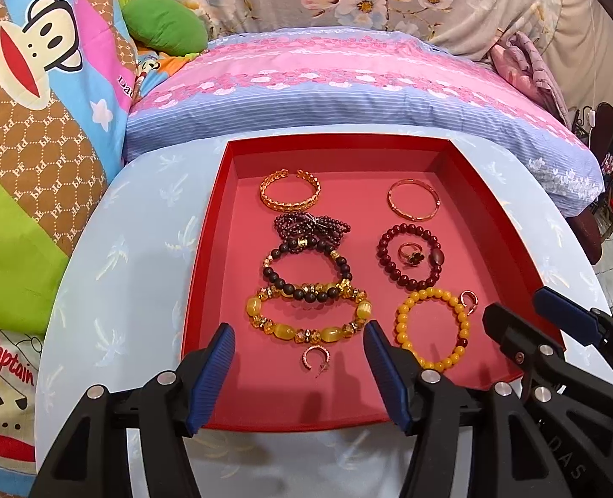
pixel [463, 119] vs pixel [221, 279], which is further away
pixel [463, 119]
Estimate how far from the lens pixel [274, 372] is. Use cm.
around 15.6 cm
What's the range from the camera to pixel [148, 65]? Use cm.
around 45.5 cm
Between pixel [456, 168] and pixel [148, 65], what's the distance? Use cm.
around 70.8 cm
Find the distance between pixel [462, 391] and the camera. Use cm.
around 6.5 cm
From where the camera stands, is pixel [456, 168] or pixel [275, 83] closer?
pixel [456, 168]
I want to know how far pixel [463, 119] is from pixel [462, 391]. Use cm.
around 47.7 cm
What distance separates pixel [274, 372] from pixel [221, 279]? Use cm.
around 8.1 cm
